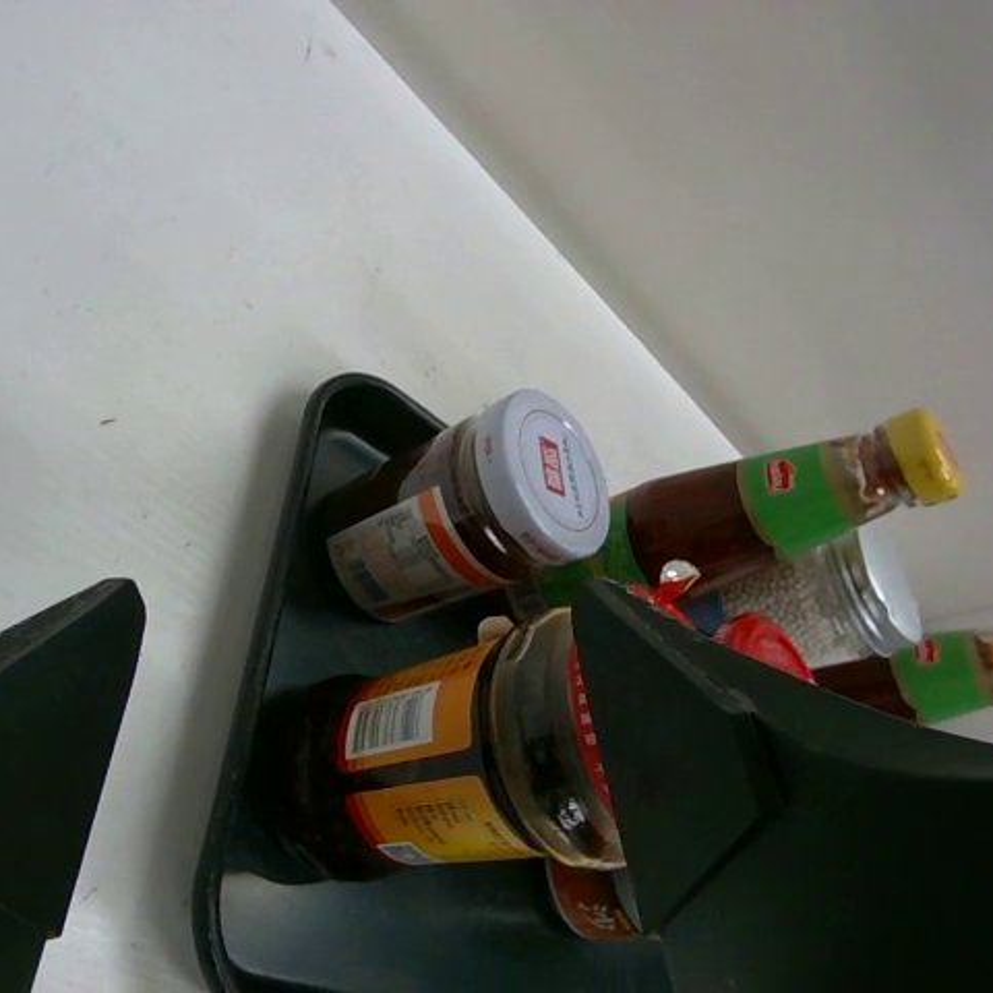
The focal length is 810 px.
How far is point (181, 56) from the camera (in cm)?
36.3
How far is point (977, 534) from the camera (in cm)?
76.1
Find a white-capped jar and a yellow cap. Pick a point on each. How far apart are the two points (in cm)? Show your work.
White-capped jar: pixel (493, 501), depth ≈ 25.9 cm
Yellow cap: pixel (917, 439), depth ≈ 26.8 cm
Offset in the image plane ≈ 14.5 cm
Depth offset = 26.8 − 25.9 = 0.9 cm
Straight-line distance = √(offset in the image plane² + depth offset²) = √(14.5² + 0.9²) = 14.5 cm
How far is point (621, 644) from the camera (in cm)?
12.0
